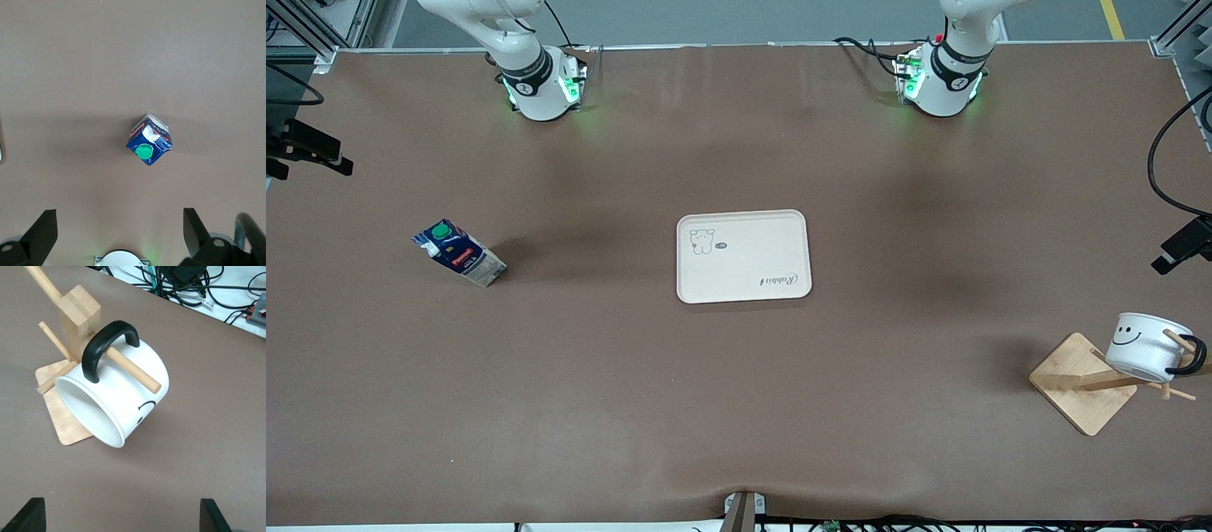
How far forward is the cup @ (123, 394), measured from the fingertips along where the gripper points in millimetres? About 88 millimeters.
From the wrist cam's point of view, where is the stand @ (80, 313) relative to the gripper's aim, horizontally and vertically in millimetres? Move 35 millimeters left and 135 millimeters up.
